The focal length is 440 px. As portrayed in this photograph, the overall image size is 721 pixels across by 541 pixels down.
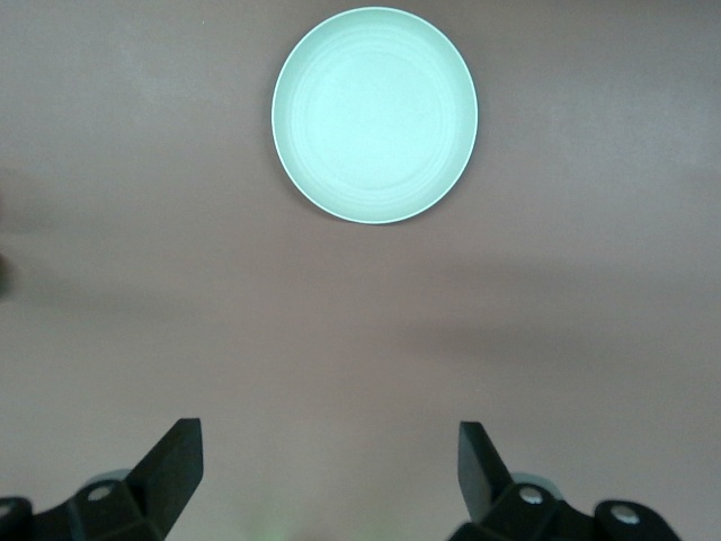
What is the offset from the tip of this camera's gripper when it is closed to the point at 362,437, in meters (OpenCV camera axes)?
(0.009, 0.170, 0.439)

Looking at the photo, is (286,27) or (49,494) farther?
(49,494)

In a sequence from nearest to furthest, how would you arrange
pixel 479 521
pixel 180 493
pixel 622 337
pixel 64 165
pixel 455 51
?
1. pixel 479 521
2. pixel 180 493
3. pixel 455 51
4. pixel 64 165
5. pixel 622 337

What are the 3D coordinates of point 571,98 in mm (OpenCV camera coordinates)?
(237, -198, 492)

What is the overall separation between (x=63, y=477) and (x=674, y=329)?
86.2 centimetres

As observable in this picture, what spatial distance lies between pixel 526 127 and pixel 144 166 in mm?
445

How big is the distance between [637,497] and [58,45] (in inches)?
37.43

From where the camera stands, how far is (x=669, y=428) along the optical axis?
0.61 meters

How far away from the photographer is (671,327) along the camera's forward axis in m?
0.57

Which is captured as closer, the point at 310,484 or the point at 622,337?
the point at 622,337

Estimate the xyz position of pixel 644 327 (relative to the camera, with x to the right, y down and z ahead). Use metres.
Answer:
(0.368, 0.072, 0.565)

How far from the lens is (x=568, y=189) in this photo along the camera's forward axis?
1.700ft

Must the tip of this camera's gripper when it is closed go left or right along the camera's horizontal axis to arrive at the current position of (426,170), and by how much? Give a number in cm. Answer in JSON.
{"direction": "right", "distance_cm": 8.3}

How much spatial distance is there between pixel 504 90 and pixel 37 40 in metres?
0.52

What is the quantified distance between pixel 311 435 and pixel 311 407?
1.75 inches

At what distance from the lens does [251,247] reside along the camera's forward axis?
20.91 inches

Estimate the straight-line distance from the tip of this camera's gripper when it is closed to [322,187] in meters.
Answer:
0.38

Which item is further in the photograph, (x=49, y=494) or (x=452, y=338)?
(x=49, y=494)

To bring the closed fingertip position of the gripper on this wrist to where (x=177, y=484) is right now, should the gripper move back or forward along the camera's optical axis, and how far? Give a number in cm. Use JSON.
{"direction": "back", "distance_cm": 3.4}

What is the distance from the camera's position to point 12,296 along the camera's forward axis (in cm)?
54.4

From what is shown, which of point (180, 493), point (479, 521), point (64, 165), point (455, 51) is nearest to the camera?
point (479, 521)

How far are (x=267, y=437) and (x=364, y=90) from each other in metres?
0.47

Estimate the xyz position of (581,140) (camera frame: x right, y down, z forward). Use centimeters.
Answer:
(25.4, -15.4, 50.4)

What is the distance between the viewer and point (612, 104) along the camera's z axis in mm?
494

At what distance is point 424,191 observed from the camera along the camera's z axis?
50.6cm

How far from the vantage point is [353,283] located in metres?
0.55

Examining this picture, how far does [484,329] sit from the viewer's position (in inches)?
22.15
